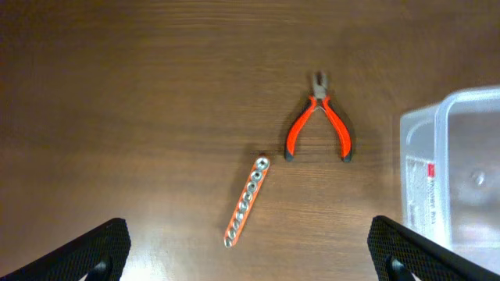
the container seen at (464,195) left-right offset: right 252 mm
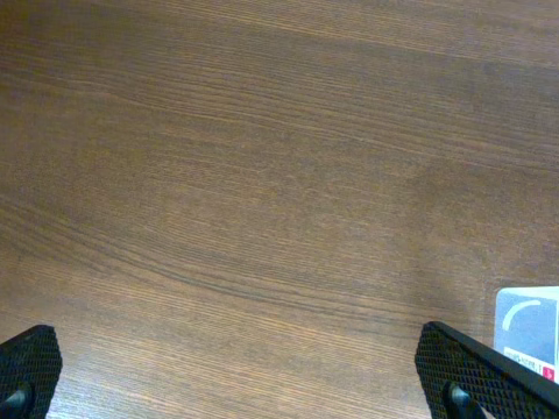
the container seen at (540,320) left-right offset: right 260 mm
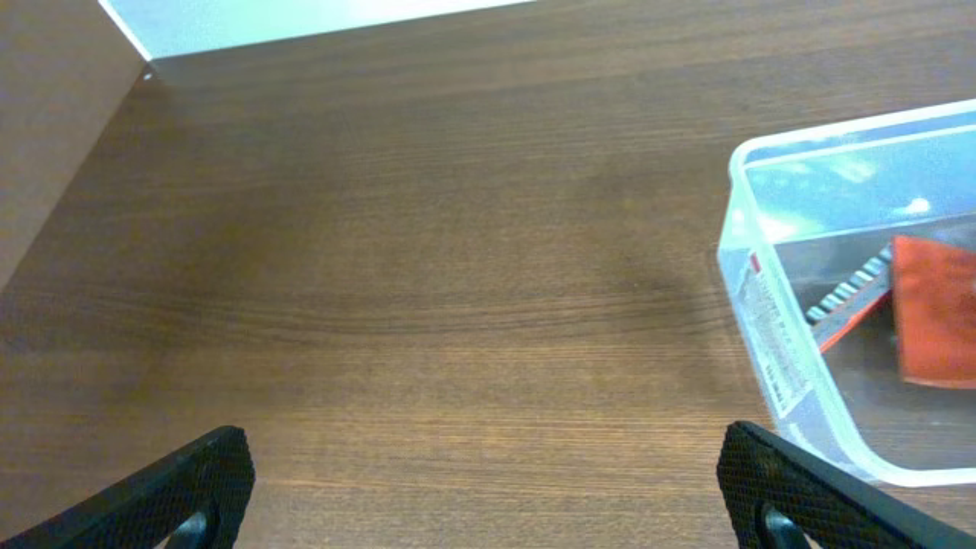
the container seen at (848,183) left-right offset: right 225 mm
